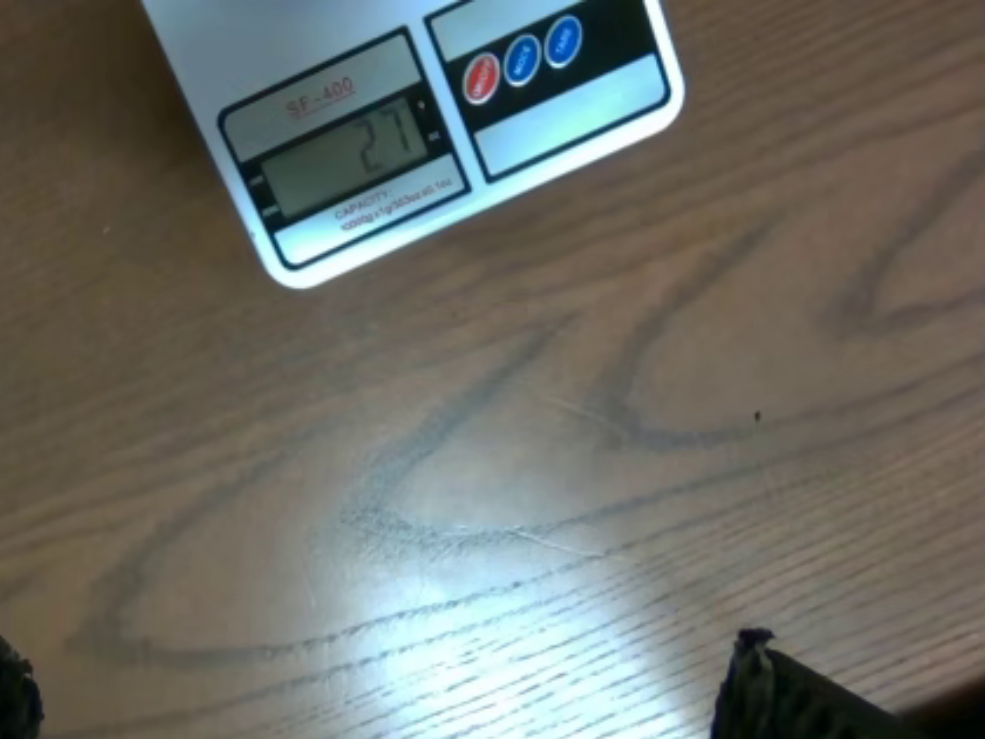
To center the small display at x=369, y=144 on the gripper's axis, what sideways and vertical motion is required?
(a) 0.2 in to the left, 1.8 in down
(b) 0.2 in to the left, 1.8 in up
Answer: (b) 0.2 in to the left, 1.8 in up
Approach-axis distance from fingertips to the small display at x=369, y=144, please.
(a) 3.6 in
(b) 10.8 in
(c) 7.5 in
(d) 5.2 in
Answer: (c) 7.5 in
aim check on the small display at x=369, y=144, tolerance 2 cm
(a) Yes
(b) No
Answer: (b) No
